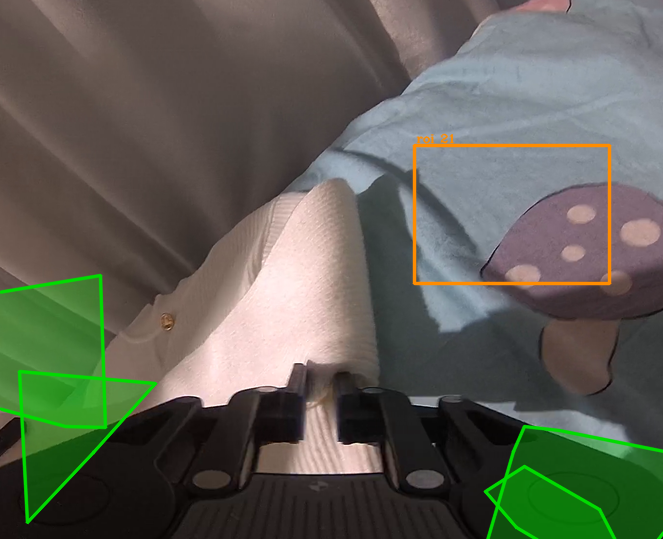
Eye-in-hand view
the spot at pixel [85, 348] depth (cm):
46.5
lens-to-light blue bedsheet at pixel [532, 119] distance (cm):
18.6
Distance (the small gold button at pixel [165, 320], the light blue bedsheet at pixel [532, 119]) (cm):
34.2
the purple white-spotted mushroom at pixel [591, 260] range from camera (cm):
13.0
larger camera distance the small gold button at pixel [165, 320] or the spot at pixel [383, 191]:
small gold button at pixel [165, 320]
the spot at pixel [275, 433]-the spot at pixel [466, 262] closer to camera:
spot at pixel [275, 433]
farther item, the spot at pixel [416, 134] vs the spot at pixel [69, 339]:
spot at pixel [69, 339]
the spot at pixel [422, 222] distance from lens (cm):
19.6
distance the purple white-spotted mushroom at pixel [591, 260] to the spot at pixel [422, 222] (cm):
9.4
